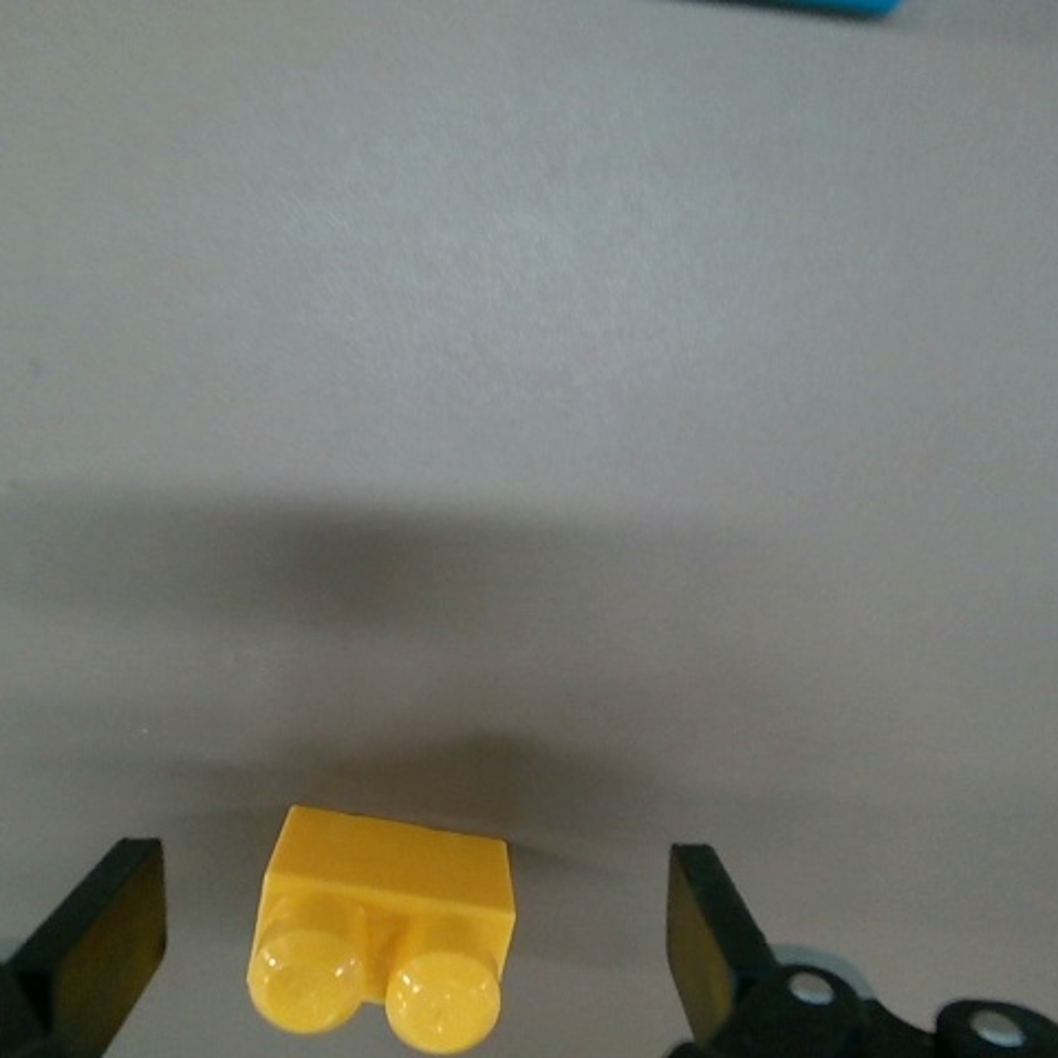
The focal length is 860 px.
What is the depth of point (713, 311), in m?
0.224
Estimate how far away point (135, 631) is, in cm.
23.0
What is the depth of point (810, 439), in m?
0.231
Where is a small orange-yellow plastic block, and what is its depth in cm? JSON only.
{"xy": [386, 913], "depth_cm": 20.6}
